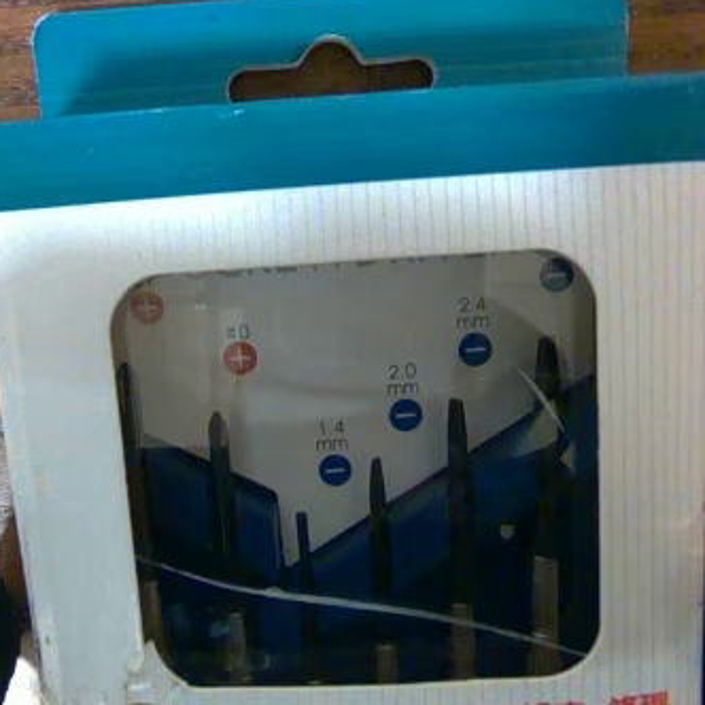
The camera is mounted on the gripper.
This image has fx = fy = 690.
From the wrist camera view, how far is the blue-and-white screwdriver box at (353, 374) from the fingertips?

3.9 cm in a straight line.

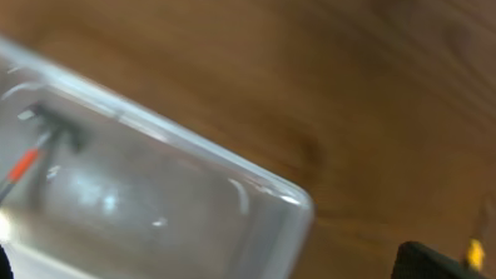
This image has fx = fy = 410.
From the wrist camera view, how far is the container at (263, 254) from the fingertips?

36.3 cm in a straight line.

